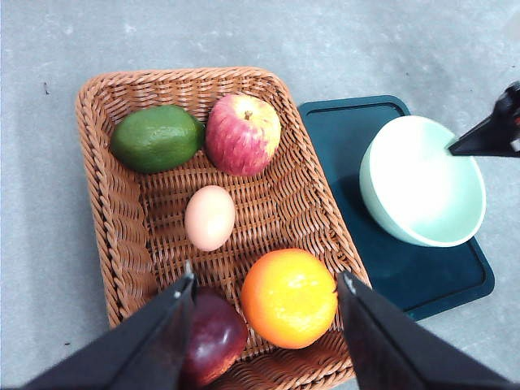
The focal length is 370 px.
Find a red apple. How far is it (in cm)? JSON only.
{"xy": [242, 129], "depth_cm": 32.3}
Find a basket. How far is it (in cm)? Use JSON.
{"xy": [286, 205], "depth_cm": 37.2}
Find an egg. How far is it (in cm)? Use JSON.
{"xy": [210, 209], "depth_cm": 31.8}
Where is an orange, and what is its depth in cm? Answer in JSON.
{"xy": [289, 300], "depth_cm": 28.0}
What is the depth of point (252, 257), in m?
0.351
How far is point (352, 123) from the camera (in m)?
0.468
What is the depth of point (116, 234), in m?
0.277
